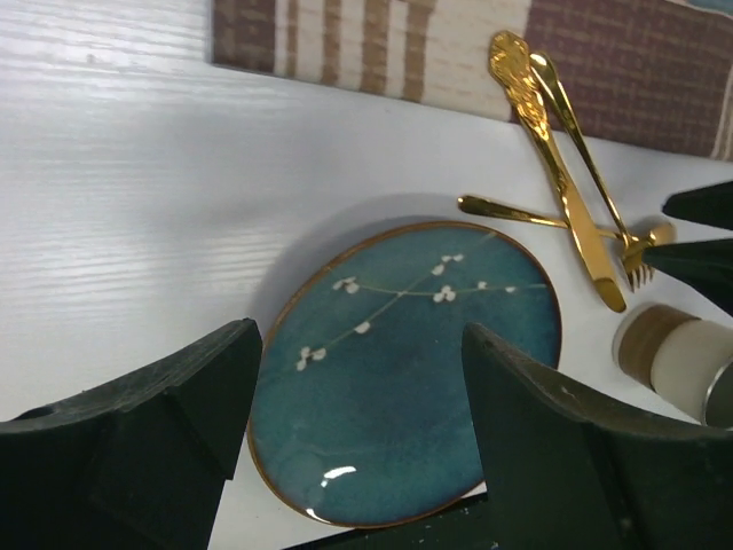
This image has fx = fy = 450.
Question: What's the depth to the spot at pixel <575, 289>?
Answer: around 33.9 cm

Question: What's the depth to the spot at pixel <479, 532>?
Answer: around 40.0 cm

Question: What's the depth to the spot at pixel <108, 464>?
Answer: around 6.9 cm

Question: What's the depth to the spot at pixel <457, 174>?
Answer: around 27.1 cm

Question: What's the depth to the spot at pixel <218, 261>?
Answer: around 24.2 cm

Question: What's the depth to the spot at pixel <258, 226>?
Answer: around 24.3 cm

